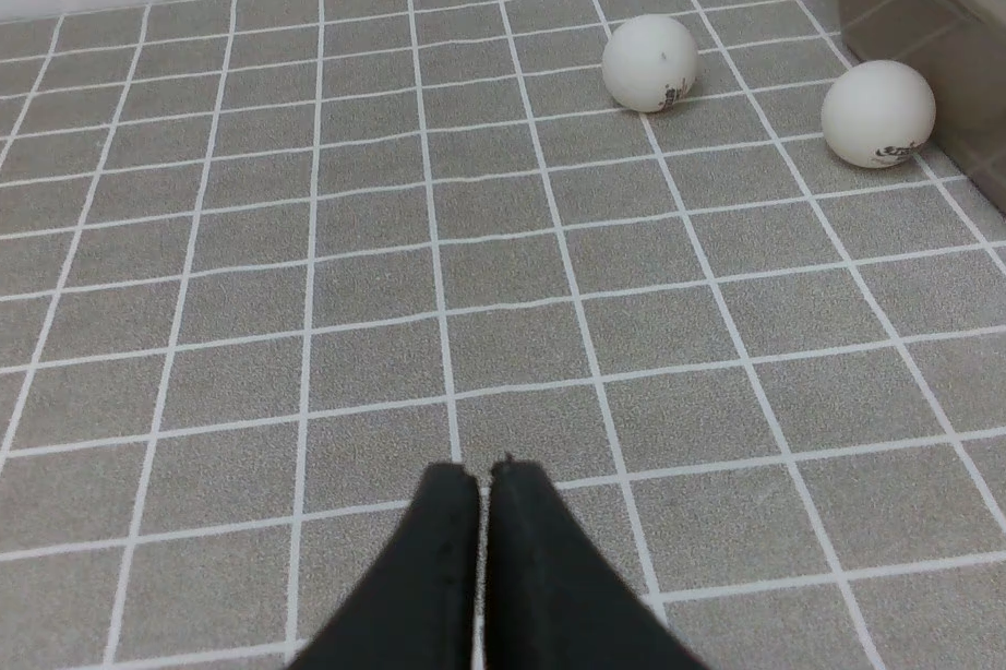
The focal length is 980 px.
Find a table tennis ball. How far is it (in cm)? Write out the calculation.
Location: (648, 51)
Opposite edges: (649, 14), (649, 111)
Size in pixels = 111 - 14 = 97 px
Real size: about 4.1 cm
Depth = focal length * real size / size in pixels = 980 * 4.1 / 97 = 41.4 cm
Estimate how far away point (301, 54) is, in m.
0.49
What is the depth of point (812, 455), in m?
0.28
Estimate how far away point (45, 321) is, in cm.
35.4
